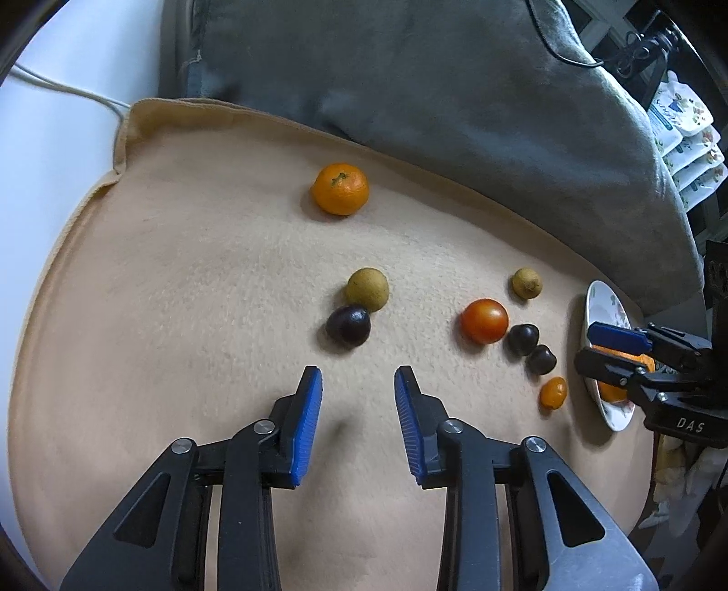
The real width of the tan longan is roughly 2.3 cm.
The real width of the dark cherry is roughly 2.3 cm.
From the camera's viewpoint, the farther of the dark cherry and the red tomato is the red tomato.
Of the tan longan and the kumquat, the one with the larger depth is the kumquat.
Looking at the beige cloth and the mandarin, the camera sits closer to the beige cloth.
